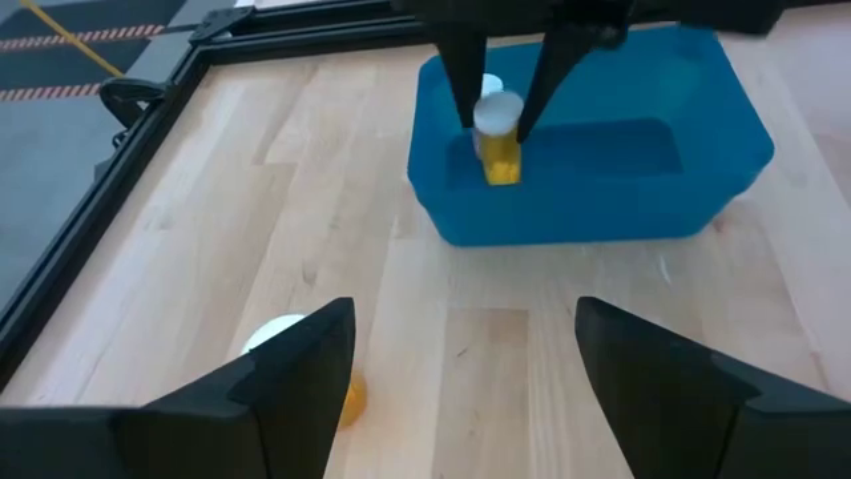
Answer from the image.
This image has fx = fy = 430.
Looking at this frame, should the TCP go left to align with the blue bin seen at (648, 145)? Answer yes or no.
no
Looking at this frame, should the TCP go left to align with the white cap seen at (497, 108)? Answer yes or no.
no
Forward gap along the approach axis between gripper tips and the blue bin seen at (648, 145)? Answer in inches.
8.4 inches
Vertical offset of the white cap seen at (497, 108) w.r.t. gripper axis, tool frame. Answer in inches.
up by 1.8 inches
